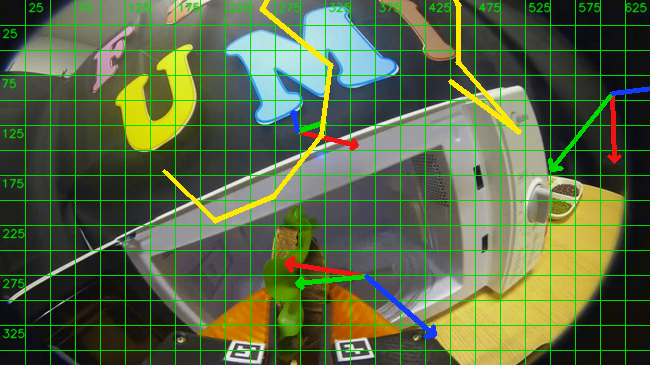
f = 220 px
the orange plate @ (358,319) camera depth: 8.7 centimeters
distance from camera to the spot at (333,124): 46.5 centimeters
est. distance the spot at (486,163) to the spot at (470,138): 2.9 centimeters
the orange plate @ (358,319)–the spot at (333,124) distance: 43.6 centimeters
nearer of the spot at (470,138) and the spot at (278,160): the spot at (470,138)
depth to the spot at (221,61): 43.2 centimeters
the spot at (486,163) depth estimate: 15.4 centimeters
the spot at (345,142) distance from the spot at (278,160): 35.6 centimeters
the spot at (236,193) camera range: 13.9 centimeters
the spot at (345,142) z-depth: 14.2 centimeters
